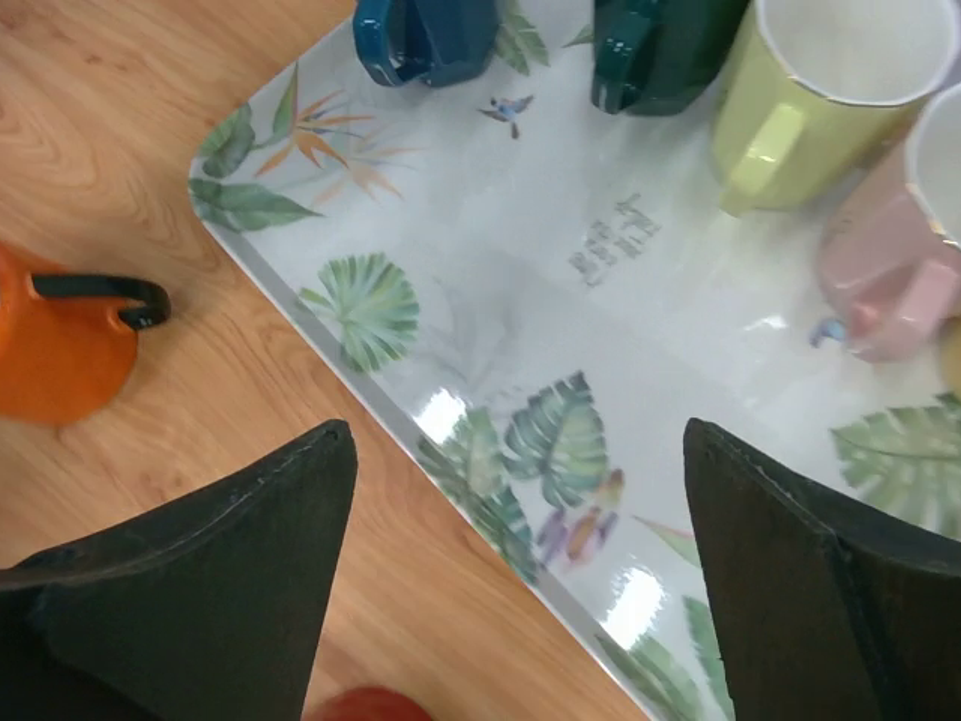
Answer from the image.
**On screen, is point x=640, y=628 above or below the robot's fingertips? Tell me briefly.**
In the picture, point x=640, y=628 is below the robot's fingertips.

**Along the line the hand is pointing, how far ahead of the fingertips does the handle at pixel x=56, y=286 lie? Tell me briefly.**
Roughly 136 millimeters ahead of the tips.

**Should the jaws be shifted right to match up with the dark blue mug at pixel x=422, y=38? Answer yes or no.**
No

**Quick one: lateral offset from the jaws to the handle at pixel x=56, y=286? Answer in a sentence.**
It comes to 214 millimeters to the left.

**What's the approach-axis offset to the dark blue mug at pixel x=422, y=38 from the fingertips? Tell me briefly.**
265 millimeters.

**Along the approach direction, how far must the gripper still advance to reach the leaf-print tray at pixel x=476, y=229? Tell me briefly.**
210 millimeters from the fingertips.

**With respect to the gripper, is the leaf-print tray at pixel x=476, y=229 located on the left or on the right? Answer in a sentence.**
The answer is left.

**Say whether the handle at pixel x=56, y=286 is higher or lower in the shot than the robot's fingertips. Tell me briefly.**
In the shot, the handle at pixel x=56, y=286 appears higher than the robot's fingertips.

